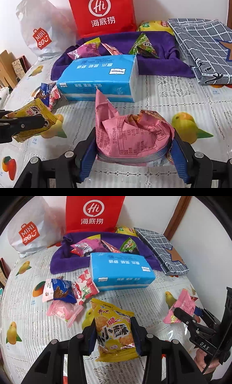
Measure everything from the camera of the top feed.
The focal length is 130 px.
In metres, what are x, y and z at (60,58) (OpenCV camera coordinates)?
(-0.182, -0.115, 0.371)

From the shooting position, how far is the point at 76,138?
0.202 meters

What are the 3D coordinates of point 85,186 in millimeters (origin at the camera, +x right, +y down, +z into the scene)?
(-50, 131, 143)

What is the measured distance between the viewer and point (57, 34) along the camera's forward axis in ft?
1.421

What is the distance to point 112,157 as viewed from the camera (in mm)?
84

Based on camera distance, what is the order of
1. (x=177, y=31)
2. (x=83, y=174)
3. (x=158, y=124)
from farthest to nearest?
1. (x=177, y=31)
2. (x=158, y=124)
3. (x=83, y=174)

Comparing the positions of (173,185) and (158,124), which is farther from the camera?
(173,185)

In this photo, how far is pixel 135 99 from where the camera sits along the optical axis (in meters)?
0.239

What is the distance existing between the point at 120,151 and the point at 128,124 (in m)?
0.021

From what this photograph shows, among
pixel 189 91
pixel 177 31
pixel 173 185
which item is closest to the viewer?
pixel 173 185

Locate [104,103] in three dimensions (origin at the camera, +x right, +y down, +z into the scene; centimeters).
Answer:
(-0.9, 0.8, 10.0)

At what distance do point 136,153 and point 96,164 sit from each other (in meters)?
0.109

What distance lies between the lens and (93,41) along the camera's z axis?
1.137 feet

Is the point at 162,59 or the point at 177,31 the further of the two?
the point at 177,31

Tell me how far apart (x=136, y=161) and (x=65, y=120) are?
0.633ft

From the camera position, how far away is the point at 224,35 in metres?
0.285

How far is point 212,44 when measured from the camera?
0.291 metres

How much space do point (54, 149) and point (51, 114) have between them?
2.74 inches

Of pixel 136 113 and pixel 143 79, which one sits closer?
pixel 136 113

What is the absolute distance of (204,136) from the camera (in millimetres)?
150

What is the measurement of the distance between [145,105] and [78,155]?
0.551ft

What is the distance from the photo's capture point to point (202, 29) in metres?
0.341

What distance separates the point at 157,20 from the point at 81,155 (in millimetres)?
532
